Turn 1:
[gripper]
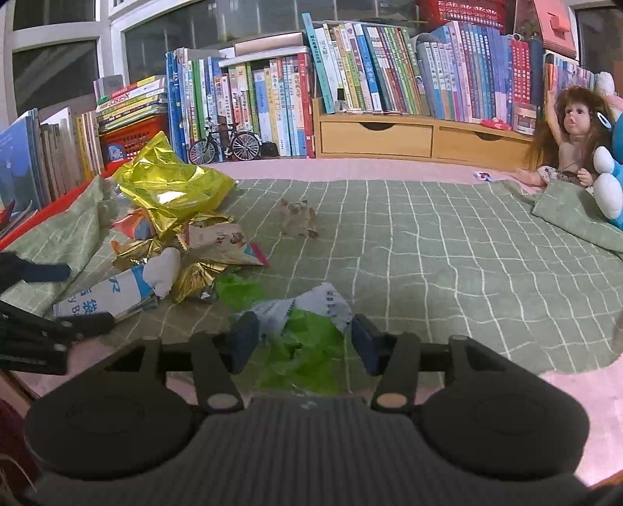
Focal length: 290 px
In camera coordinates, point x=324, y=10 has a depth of 64.2 cm.
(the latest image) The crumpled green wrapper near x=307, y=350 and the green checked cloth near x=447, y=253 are 19.9 cm apart.
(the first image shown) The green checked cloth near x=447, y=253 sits 26.2 cm from the camera.
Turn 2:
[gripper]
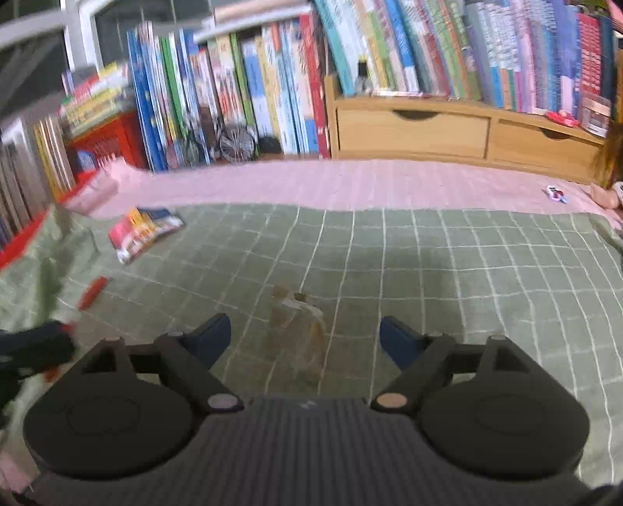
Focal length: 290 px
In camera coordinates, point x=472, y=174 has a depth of 34.3 cm.
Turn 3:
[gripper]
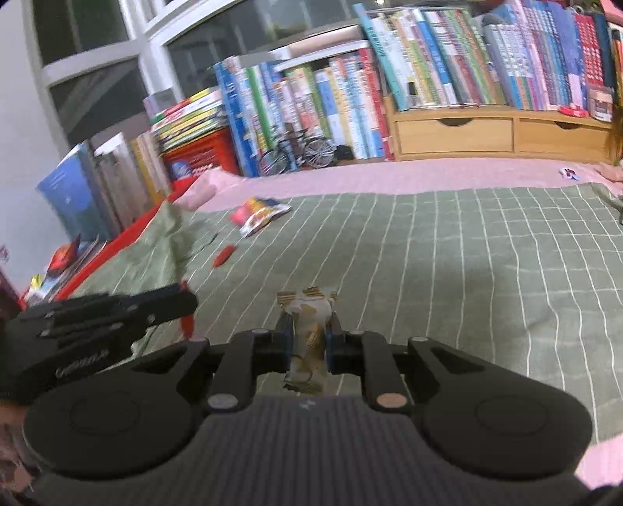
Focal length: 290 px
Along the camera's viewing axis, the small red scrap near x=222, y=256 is 38.4 cm out.
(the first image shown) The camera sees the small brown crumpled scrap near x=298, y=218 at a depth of 31.3 cm.
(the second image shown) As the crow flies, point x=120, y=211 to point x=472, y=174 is 52.7 cm.
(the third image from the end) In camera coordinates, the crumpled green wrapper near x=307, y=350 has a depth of 12.5 cm.
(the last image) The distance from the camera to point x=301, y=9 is 63.6 cm.
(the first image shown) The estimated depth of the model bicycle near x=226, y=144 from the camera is 63.5 cm.
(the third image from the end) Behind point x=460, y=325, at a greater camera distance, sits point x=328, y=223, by 14.3 cm.
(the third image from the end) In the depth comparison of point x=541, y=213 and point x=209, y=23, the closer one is point x=541, y=213.
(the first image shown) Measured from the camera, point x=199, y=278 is 22.9 cm away.
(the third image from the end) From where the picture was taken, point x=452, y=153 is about 52.6 cm away.
